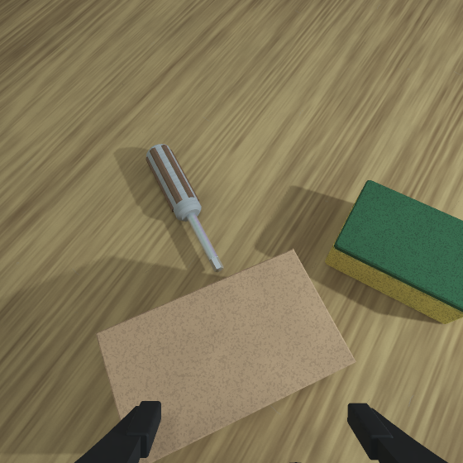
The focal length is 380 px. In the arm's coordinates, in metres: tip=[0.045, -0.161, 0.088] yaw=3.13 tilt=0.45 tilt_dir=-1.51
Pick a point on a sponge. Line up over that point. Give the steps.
Sponge: pixel (403, 251)
Going straight down, the gripper lands at: (250, 410)
Offset right in the image ≈ 0.108 m
Offset up in the image ≈ 0.100 m
Image right, in the arm's axes = (cos(yaw), sin(yaw)) = (cos(3.13), sin(3.13)) = (-1.000, 0.012)
Image up, in the arm's axes = (-sin(yaw), cos(yaw)) = (-0.012, -1.000)
Move = offset right · image right + offset up · image up = 0.108 · (-1.000, 0.012) + 0.100 · (-0.012, -1.000) = (-0.109, -0.099) m
New position = tip + move = (0.045, -0.161) + (-0.109, -0.099) = (-0.064, -0.260) m
Length of the move = √((-0.109)² + (-0.099)²) = 0.147 m
Already lined up (within 0.02 m)? 0.147 ≥ 0.02, so no
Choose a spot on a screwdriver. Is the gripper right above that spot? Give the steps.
Screwdriver: pixel (180, 195)
Going straight down, the gripper lands at: (250, 410)
Offset right in the image ≈ -0.053 m
Offset up in the image ≈ 0.154 m
Image right, in the arm's axes = (cos(yaw), sin(yaw)) = (cos(3.13), sin(3.13)) = (-1.000, 0.012)
Image up, in the arm's axes = (-sin(yaw), cos(yaw)) = (-0.012, -1.000)
Move = offset right · image right + offset up · image up = -0.053 · (-1.000, 0.012) + 0.154 · (-0.012, -1.000) = (0.051, -0.155) m
New position = tip + move = (0.045, -0.161) + (0.051, -0.155) = (0.096, -0.316) m
Length of the move = √(0.051² + (-0.155)²) = 0.163 m
Lined up (within 0.02 m)? 0.163 ≥ 0.02, so no
